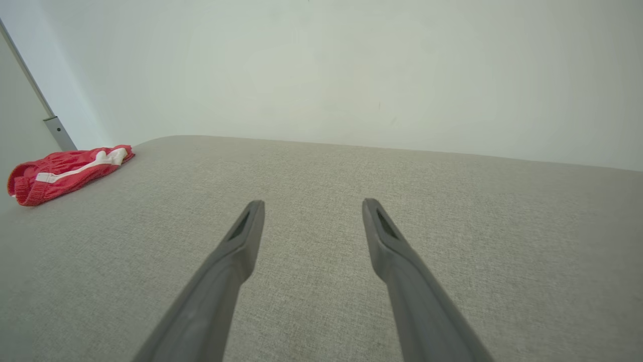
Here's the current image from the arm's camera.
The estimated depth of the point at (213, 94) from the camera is 68.6 cm.
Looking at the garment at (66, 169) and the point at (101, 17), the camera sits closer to the garment at (66, 169).
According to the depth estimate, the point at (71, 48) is 79.4 cm from the camera.
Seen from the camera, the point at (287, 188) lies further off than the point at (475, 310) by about 14.2 cm.
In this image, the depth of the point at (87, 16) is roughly 69.9 cm.
